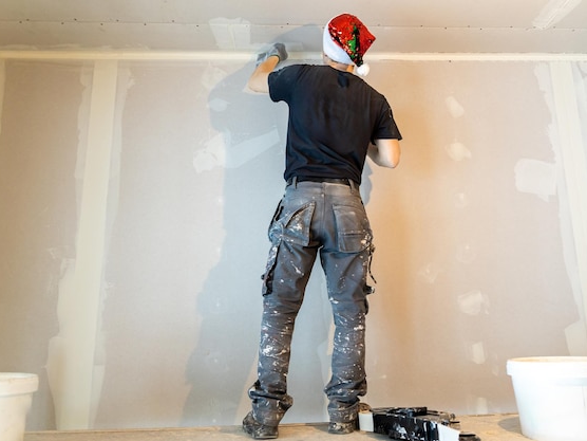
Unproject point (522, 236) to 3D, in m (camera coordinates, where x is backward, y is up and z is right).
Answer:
(-2.30, -0.08, 1.13)

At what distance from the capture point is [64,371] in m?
2.07

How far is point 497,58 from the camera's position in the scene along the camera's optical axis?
2509mm

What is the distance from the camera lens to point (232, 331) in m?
2.15

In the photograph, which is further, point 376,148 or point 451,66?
point 451,66

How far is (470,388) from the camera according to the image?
6.95 ft

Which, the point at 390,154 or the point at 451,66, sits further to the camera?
the point at 451,66

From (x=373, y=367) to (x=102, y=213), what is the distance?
146cm

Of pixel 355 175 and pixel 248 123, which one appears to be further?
pixel 248 123

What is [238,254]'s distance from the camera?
2229 millimetres

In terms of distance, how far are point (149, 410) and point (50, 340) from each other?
1.79ft

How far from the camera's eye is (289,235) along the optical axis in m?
1.68

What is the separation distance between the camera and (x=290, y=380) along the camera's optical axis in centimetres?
211

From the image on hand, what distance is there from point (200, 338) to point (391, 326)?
34.6 inches

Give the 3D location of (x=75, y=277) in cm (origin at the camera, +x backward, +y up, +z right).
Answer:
(-218, -26, -100)

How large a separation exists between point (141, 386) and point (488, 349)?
1.58 meters

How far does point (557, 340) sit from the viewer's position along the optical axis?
2.19m

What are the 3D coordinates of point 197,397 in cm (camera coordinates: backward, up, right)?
(-207, -78, -42)

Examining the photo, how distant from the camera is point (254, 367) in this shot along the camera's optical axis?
2.11 m

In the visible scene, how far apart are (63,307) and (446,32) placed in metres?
2.23

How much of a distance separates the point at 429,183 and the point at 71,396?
1918mm
